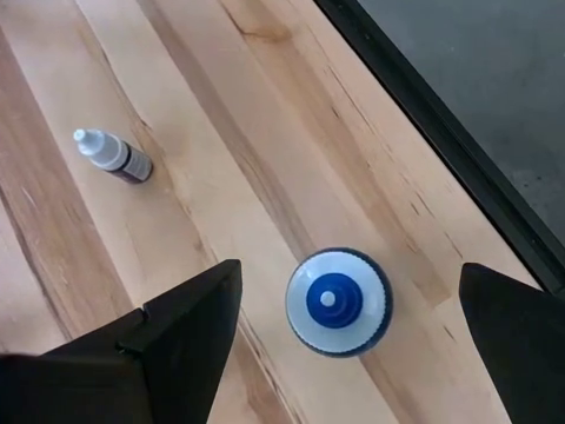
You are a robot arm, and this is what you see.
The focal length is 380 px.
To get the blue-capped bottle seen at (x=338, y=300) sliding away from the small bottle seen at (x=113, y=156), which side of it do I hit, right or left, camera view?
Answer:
Left
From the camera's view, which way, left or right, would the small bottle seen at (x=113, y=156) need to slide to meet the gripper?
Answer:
Right
